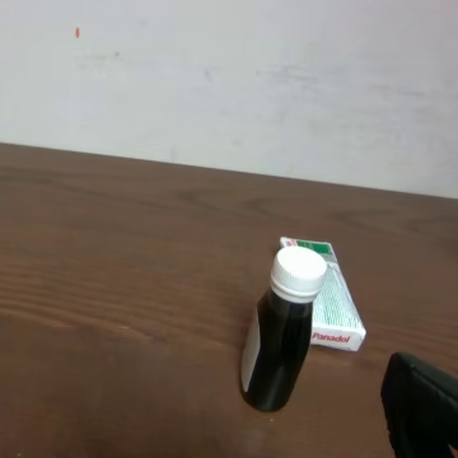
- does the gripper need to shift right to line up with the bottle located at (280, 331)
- yes
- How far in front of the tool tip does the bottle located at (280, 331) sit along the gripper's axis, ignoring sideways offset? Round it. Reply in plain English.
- Measured along the approach axis, the fingertips are short of the bottle located at (280, 331) by 12 centimetres.
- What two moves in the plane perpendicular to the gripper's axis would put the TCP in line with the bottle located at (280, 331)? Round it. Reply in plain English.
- To center the bottle located at (280, 331) on the tool axis, the gripper moves 6 centimetres to the right and 9 centimetres down.
